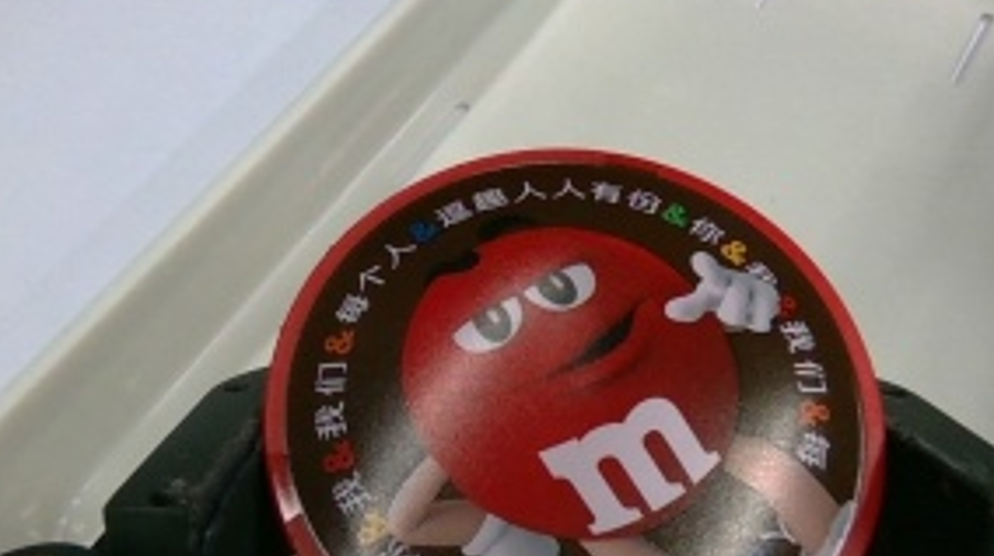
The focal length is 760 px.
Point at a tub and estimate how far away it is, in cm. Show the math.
Position in the image: (575, 428)
Edge pixels: (264, 440), (883, 440)
Span in pixels = 883 − 264 = 619 px
Physical span ≈ 5.6 cm
Depth = focal length × physical span ÷ span in pixels = 760 × 5.6 ÷ 619 = 6.9 cm
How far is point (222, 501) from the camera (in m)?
0.068
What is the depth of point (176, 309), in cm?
18.4
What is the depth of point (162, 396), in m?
0.194
